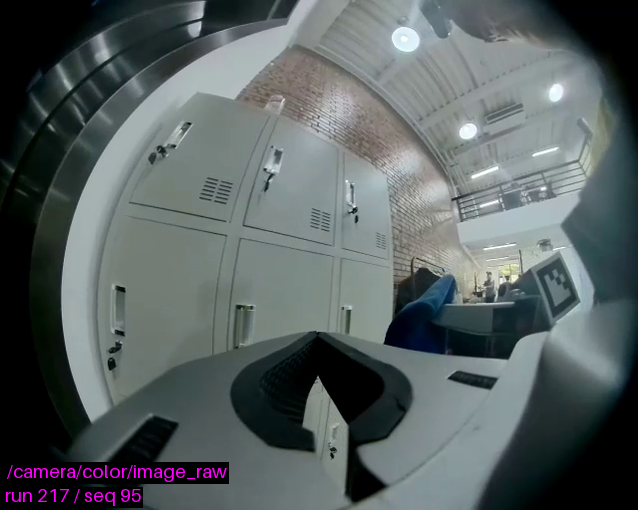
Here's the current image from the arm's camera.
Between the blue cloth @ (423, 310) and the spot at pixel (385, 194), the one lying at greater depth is the spot at pixel (385, 194).
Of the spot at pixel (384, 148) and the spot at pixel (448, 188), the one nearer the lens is the spot at pixel (384, 148).
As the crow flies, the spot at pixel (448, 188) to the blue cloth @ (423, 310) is 555.2 cm.
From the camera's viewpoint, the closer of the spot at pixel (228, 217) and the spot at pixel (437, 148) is the spot at pixel (228, 217).
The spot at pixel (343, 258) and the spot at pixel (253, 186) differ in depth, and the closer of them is the spot at pixel (253, 186).
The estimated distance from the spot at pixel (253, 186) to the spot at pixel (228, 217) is 10.3 cm.
